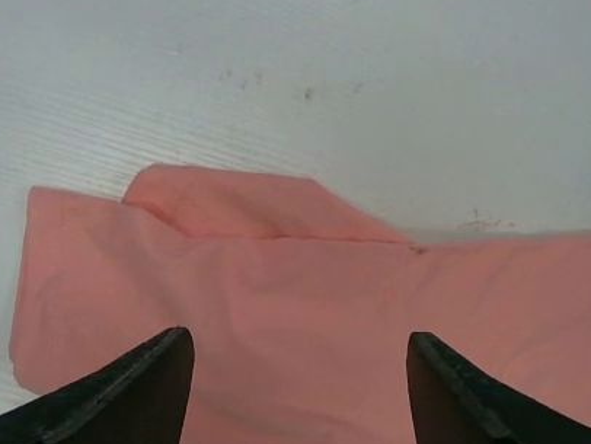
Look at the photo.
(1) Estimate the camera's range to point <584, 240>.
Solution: 0.362 m
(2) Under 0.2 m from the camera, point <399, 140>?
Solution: no
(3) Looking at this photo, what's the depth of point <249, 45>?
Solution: 0.333 m
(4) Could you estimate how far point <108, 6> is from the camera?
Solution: 0.320 m
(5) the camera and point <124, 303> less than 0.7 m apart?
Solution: yes
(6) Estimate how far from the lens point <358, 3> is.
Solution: 0.348 m
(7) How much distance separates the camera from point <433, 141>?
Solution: 0.350 m
